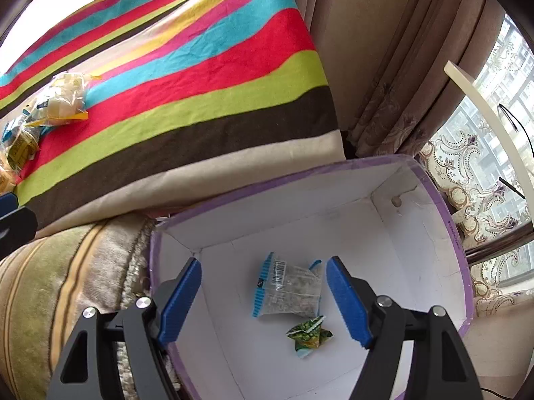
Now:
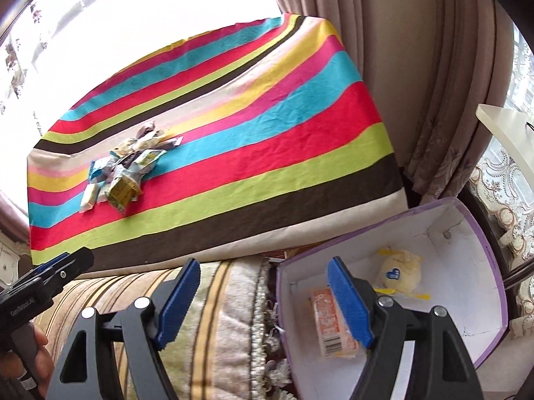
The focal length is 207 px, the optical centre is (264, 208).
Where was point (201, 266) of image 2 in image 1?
[73, 229]
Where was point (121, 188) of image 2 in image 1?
[18, 146]
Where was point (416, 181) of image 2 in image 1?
[360, 146]
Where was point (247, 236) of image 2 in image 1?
[119, 186]
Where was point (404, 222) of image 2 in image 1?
[339, 178]
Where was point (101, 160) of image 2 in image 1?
[14, 121]
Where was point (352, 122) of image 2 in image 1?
[277, 50]
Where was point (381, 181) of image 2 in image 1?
[307, 118]
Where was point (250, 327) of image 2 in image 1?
hidden
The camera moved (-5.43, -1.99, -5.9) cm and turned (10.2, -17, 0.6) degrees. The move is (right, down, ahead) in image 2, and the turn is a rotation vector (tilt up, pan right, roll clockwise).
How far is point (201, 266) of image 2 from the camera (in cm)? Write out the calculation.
Same point in image 1: (73, 229)
Lens distortion: too large to triangulate
Depth by eye ≈ 21.8 cm
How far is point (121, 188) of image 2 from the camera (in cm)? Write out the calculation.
Same point in image 1: (18, 146)
Lens distortion: too large to triangulate
Depth by eye ≈ 26.6 cm
